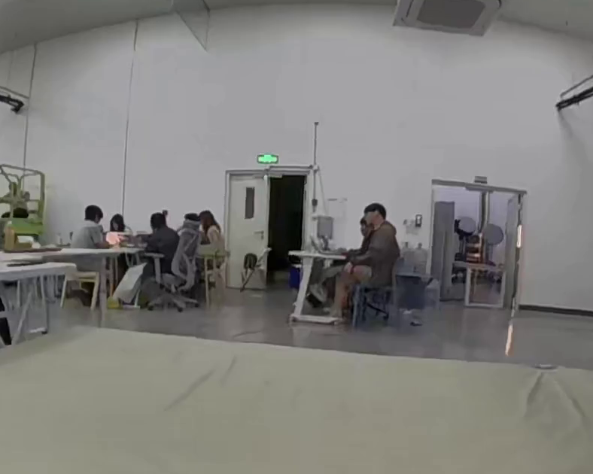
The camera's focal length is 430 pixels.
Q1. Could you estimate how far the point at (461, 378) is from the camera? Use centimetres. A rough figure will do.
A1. 111 centimetres.

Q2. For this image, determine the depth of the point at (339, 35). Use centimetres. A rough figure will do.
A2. 721 centimetres.

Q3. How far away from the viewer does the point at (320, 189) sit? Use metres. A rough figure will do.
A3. 7.19 metres.

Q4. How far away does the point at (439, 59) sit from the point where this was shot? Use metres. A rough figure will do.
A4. 7.06 metres.

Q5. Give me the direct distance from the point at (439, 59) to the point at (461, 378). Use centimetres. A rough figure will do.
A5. 725 centimetres.

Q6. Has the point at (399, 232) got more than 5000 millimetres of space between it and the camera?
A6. Yes.

